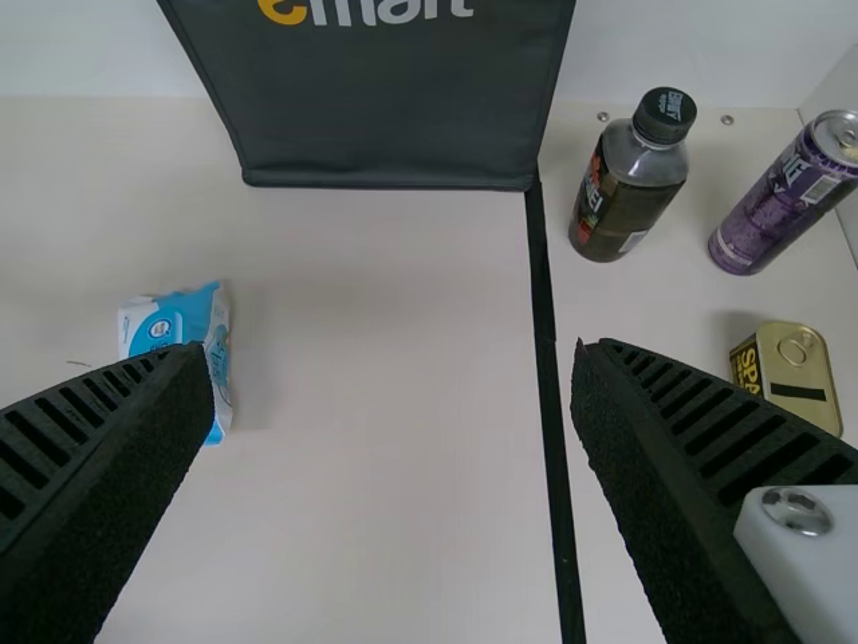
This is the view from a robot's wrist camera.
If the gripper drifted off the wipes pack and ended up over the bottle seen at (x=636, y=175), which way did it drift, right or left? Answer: right
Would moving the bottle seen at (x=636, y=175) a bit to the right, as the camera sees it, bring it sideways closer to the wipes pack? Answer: no
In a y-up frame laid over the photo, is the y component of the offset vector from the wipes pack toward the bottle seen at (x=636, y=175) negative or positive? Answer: positive
